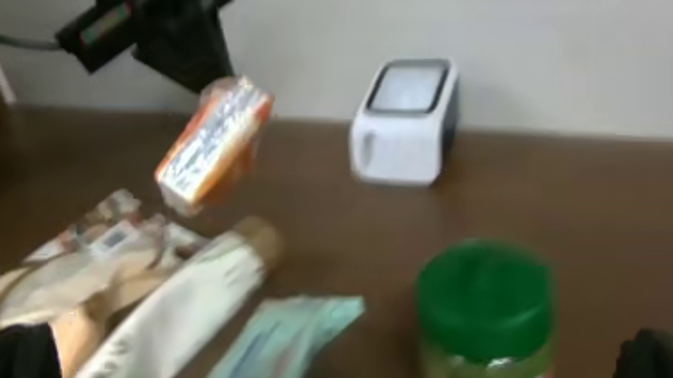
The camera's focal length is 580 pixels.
Sliding the jar at column 482, row 345 over to the orange packet at column 212, row 144 would move it in the image in this vertical direction: up.
Horizontally in the image, the orange packet at column 212, row 144 is, relative to the jar at column 482, row 345, to the left.
